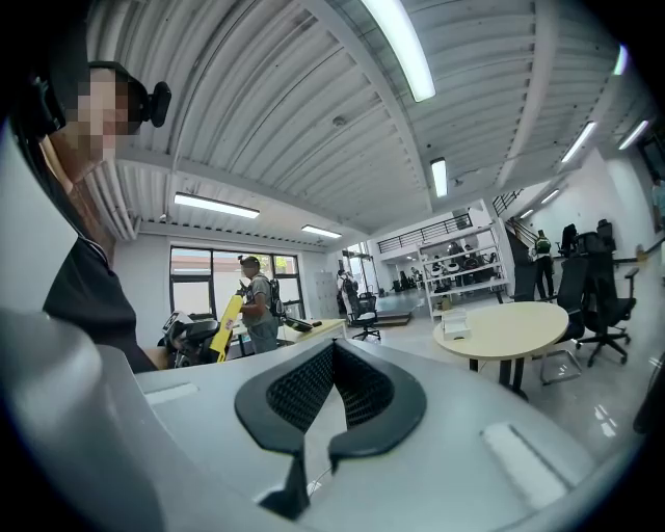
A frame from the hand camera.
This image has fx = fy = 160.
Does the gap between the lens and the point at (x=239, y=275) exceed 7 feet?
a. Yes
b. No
a
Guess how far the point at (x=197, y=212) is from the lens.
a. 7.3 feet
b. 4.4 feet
a
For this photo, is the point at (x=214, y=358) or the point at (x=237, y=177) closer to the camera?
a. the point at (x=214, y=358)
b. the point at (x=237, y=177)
a
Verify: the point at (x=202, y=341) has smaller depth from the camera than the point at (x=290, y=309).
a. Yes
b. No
a
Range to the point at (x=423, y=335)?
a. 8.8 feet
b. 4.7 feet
a
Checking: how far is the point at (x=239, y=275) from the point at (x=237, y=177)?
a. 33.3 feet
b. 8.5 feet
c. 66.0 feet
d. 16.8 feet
b
